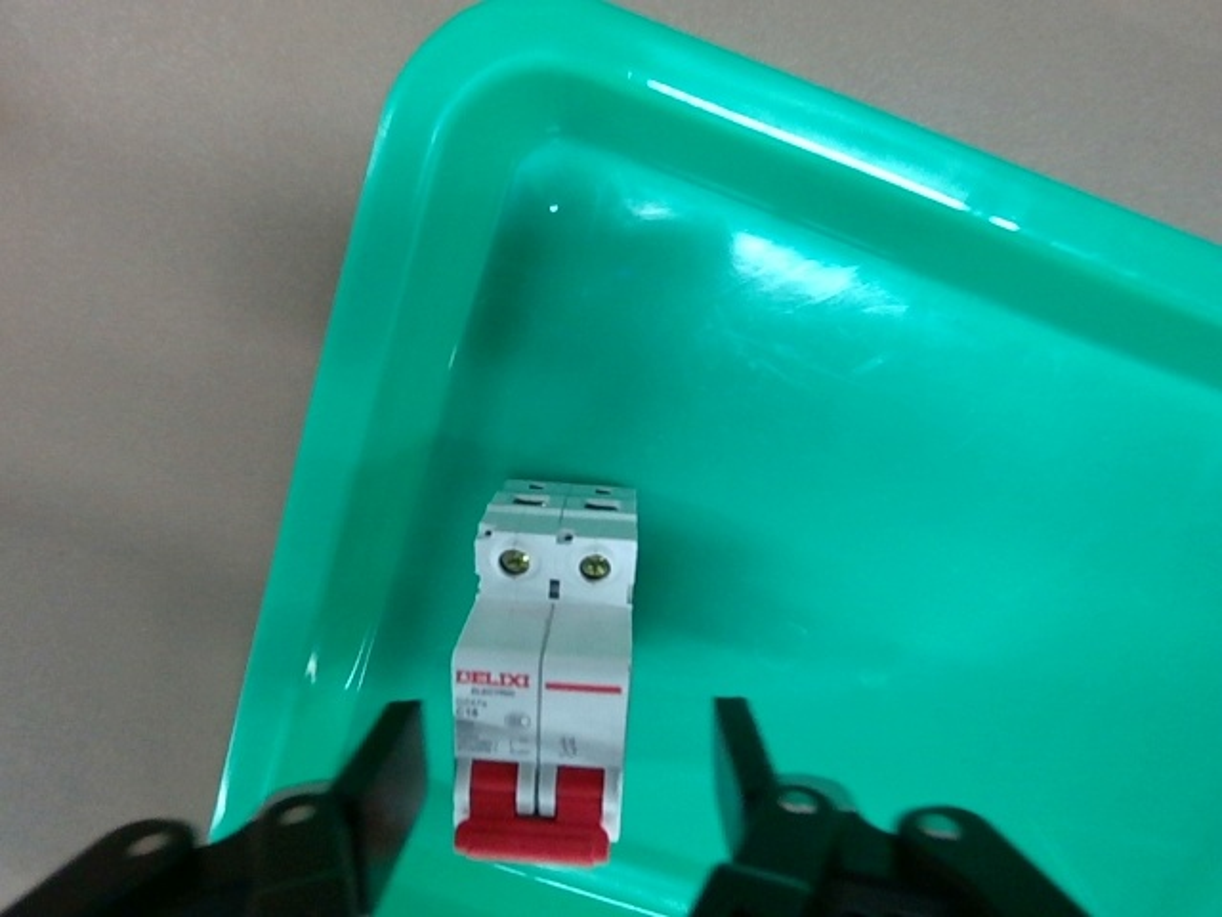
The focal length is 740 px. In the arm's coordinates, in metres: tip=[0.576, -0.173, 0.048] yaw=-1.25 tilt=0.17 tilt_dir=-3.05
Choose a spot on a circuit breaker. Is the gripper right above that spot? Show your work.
Circuit breaker: pixel (548, 669)
Where the gripper would land: (567, 730)
Gap right in the image ≈ -0.001 m
Gap up in the image ≈ 0.025 m
Image right, in the arm's axes = (cos(yaw), sin(yaw)) = (cos(-1.25), sin(-1.25)) = (0.315, -0.949)
Image up, in the arm's axes = (-sin(yaw), cos(yaw)) = (0.949, 0.315)
Move = gap right * image right + gap up * image up = -0.001 * (0.315, -0.949) + 0.025 * (0.949, 0.315) = (0.023, 0.009) m
New position = tip + move = (0.576, -0.173) + (0.023, 0.009) = (0.599, -0.164) m
Length of the move = sqrt(0.023^2 + 0.009^2) = 0.025 m
Lined up (within 0.02 m)? 0.025 >= 0.02, so no
